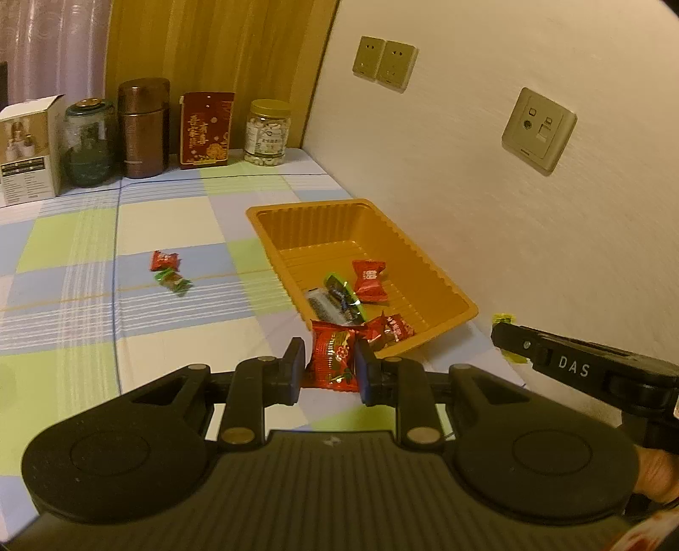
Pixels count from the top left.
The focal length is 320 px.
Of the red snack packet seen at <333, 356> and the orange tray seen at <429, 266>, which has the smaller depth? The red snack packet.
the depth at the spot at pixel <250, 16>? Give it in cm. 50.3 cm.
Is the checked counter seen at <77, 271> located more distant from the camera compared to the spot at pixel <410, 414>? Yes.
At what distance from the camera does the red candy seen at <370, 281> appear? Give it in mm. 422 mm.
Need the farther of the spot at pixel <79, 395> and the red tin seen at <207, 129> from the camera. The red tin seen at <207, 129>.
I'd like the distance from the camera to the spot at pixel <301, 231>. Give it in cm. 47.0 cm.
